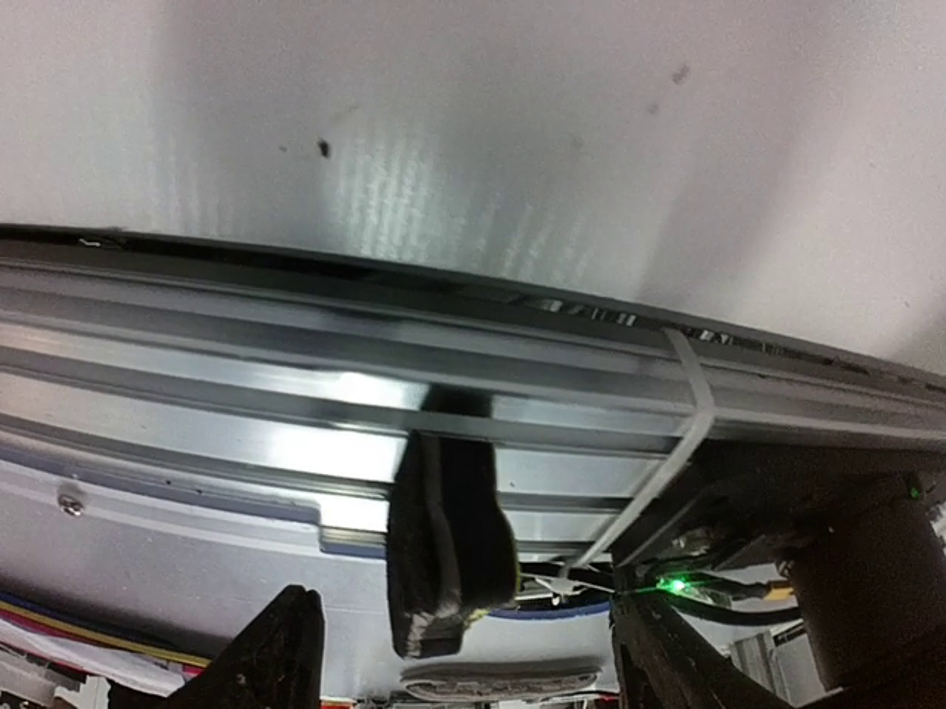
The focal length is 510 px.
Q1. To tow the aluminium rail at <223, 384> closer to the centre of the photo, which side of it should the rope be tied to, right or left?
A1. right

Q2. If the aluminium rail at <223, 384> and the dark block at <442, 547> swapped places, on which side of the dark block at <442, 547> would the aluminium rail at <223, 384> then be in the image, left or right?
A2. right

